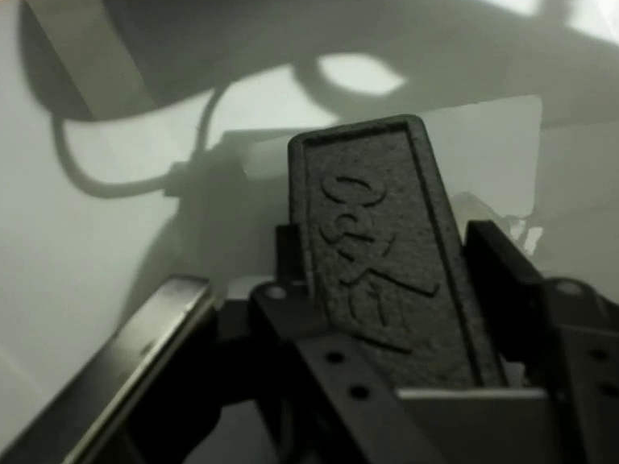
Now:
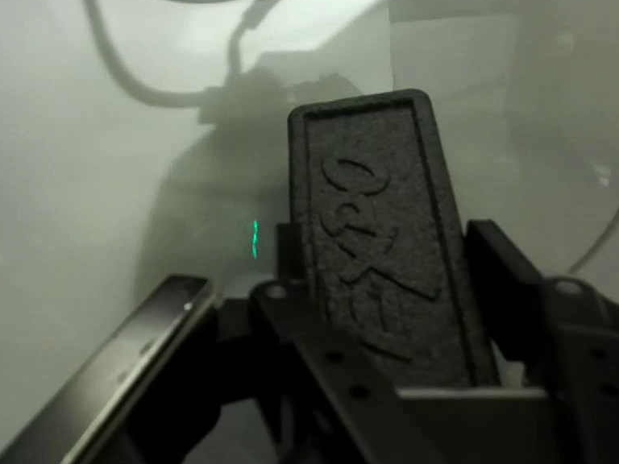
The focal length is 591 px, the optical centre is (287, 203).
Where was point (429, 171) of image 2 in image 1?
moved
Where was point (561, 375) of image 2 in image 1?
on the gripper
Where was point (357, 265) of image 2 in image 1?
moved
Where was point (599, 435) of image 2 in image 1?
on the gripper
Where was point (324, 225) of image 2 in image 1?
moved
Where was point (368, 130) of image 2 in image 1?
moved
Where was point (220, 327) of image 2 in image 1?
on the gripper
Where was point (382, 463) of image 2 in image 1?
on the gripper
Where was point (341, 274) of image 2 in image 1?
moved
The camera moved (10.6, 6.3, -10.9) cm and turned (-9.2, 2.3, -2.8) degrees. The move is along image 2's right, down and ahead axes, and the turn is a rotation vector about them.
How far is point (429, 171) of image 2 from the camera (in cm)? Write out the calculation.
Same point in image 1: it moved, so can't triangulate
Depth by eye ≈ 17.9 cm
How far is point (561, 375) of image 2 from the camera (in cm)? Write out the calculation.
Same point in image 1: it moves with the camera, so can't triangulate
Depth by eye ≈ 9.3 cm
